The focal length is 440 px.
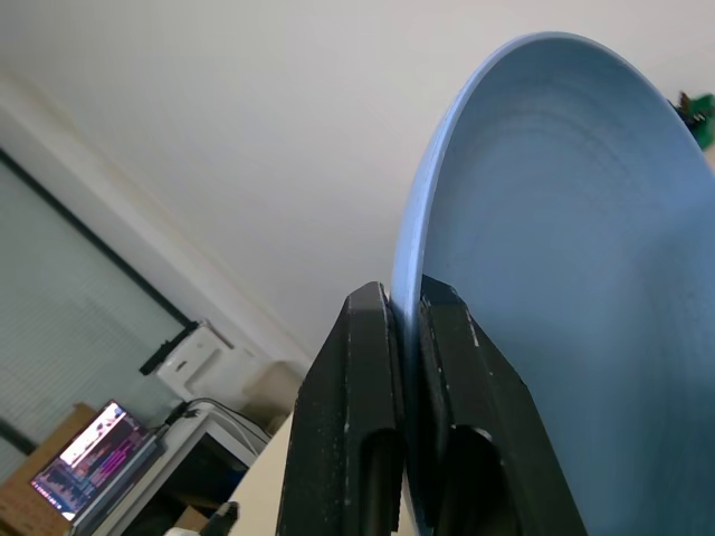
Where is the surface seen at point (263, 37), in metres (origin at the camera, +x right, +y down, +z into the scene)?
(-0.166, -0.430, 0.815)

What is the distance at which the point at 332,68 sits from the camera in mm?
803

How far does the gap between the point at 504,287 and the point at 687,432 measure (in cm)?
10.0

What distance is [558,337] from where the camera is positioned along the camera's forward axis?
151 mm

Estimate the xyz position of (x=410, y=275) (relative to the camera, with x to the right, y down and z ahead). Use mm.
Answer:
(11, 1, 80)

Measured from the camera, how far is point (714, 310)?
0.176 m

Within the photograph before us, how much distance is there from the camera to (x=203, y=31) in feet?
2.795

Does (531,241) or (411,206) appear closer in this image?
(411,206)

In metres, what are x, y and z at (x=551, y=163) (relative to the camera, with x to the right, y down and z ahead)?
(0.069, -0.036, 0.153)

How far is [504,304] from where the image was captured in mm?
134

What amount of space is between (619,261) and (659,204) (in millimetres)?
32

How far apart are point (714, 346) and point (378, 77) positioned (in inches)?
28.39

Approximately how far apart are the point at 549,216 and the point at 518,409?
0.106 metres

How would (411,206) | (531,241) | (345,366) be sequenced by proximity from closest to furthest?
(345,366) < (411,206) < (531,241)

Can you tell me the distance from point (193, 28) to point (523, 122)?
90.6cm

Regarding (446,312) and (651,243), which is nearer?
(446,312)

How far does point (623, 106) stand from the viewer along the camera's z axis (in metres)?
0.160

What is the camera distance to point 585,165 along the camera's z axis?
0.536ft

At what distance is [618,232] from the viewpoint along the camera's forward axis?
0.575 ft

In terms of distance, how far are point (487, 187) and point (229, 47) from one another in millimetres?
871

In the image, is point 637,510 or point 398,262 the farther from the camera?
point 637,510

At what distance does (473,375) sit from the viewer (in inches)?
2.59

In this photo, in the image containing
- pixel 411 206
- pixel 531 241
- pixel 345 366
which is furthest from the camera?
pixel 531 241
